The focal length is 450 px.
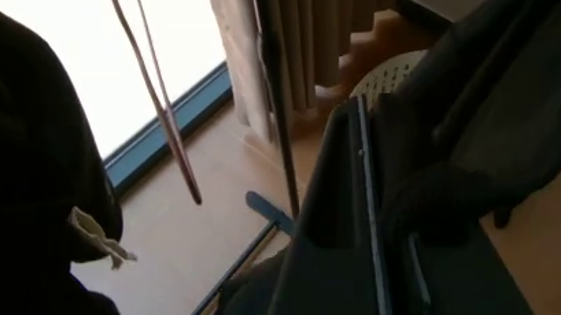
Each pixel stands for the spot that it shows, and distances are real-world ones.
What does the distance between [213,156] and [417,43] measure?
0.883m

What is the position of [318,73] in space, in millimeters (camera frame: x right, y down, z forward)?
(127, -281, 1471)

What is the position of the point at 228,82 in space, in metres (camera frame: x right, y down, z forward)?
(-0.171, -0.253, 1.525)

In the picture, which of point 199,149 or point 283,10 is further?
point 199,149

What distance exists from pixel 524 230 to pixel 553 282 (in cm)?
16.3

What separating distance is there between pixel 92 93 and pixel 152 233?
1.402 feet

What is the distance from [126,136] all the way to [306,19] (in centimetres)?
65.9

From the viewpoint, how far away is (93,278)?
1321mm

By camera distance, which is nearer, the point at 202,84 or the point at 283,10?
the point at 283,10

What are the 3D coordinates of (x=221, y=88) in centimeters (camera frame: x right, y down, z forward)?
(-19.2, -23.2, 151.2)

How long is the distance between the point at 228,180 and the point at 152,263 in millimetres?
317

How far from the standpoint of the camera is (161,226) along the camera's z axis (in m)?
1.379

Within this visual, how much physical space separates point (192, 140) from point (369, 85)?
612mm

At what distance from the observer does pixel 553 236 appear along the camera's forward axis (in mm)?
1271

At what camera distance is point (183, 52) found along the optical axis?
1.417 meters

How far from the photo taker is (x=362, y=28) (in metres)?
1.594

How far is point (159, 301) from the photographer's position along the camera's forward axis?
4.203 feet

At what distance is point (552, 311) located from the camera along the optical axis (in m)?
1.172

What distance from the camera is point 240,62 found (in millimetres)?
1180

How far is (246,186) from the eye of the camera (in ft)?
4.655

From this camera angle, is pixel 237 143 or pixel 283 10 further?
pixel 237 143
